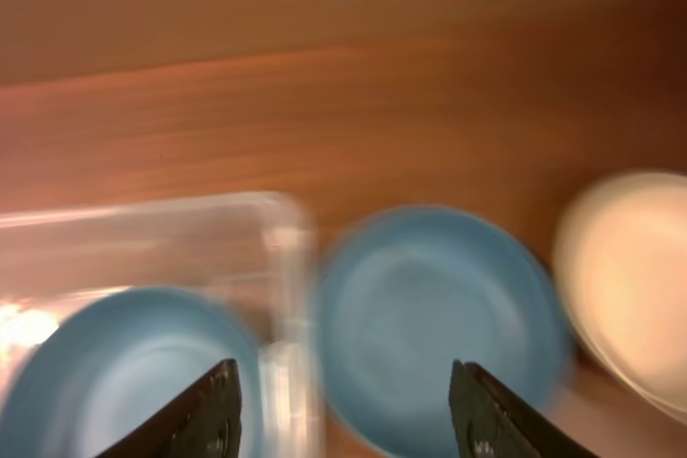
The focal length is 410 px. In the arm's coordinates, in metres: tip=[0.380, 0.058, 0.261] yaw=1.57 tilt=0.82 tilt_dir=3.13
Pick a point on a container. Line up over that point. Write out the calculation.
Container: pixel (223, 246)
Going straight down, the gripper lands at: (351, 392)
Offset right in the picture ≈ -0.123 m
Offset up in the picture ≈ 0.129 m
Picture right, in the arm's axes = (cos(yaw), sin(yaw)) = (cos(1.57), sin(1.57)) = (0.001, 1.000)
Picture up, in the arm's axes = (-sin(yaw), cos(yaw)) = (-1.000, 0.001)
Move = offset right × picture right + offset up × picture up = -0.123 × (0.001, 1.000) + 0.129 × (-1.000, 0.001) = (-0.129, -0.123) m
Target = tip + move = (0.380, 0.058) + (-0.129, -0.123) = (0.251, -0.065) m
Length of the move = √((-0.129)² + (-0.123)²) = 0.178 m
Lined up already (within 0.02 m)? 0.178 ≥ 0.02, so no
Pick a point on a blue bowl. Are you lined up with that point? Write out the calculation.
Blue bowl: pixel (438, 293)
Going straight down, the gripper lands at: (351, 392)
Offset right in the picture ≈ 0.078 m
Offset up in the picture ≈ 0.086 m
Picture right, in the arm's axes = (cos(yaw), sin(yaw)) = (cos(1.57), sin(1.57)) = (0.001, 1.000)
Picture up, in the arm's axes = (-sin(yaw), cos(yaw)) = (-1.000, 0.001)
Move = offset right × picture right + offset up × picture up = 0.078 × (0.001, 1.000) + 0.086 × (-1.000, 0.001) = (-0.086, 0.078) m
Target = tip + move = (0.380, 0.058) + (-0.086, 0.078) = (0.294, 0.136) m
Length of the move = √((-0.086)² + 0.078²) = 0.116 m
Lined up (within 0.02 m)? 0.116 ≥ 0.02, so no
